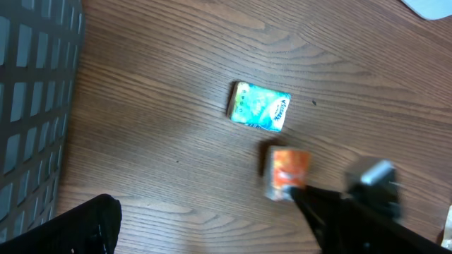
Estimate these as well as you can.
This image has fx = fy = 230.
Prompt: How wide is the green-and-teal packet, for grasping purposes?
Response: Around 5.2 centimetres, I'd say.

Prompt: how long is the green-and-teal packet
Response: I'd say 7.6 centimetres.

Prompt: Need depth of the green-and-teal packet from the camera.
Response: I'd estimate 29.8 centimetres.

